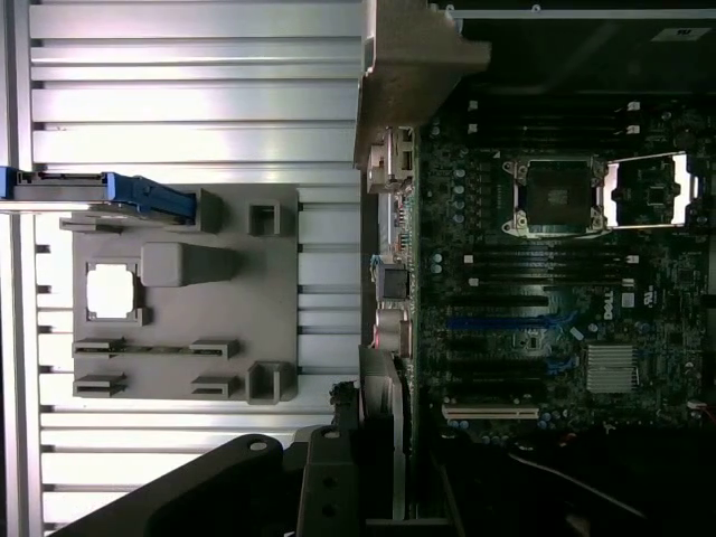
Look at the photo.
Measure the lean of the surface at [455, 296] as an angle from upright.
87°.
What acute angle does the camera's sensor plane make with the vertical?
88°.
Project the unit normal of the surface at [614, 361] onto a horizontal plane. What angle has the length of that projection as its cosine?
85°.
